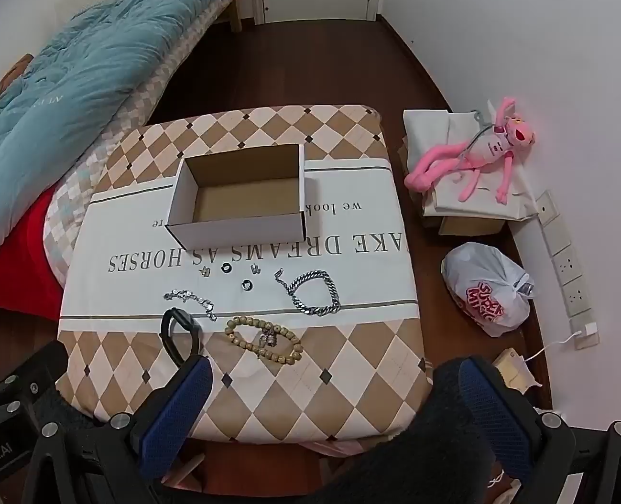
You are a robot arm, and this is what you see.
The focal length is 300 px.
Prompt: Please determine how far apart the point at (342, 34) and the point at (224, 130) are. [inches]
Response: Around 68.3 inches.

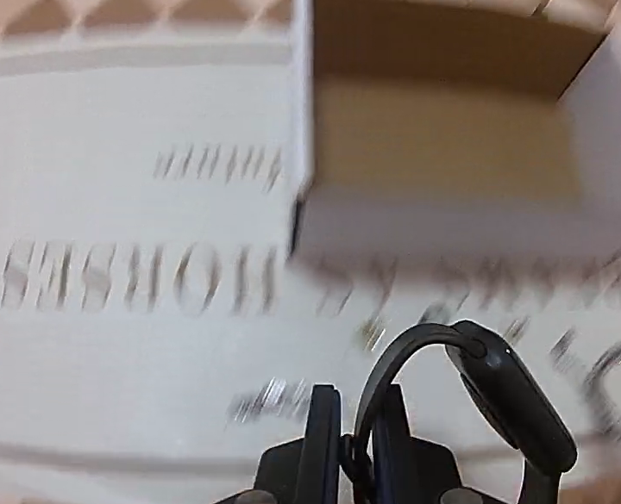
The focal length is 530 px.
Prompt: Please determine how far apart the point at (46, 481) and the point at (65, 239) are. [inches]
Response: Around 4.6 inches.

